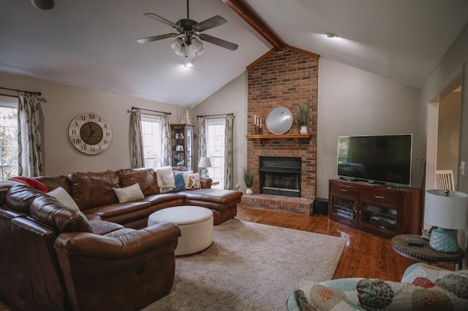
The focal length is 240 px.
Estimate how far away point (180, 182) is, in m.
5.062
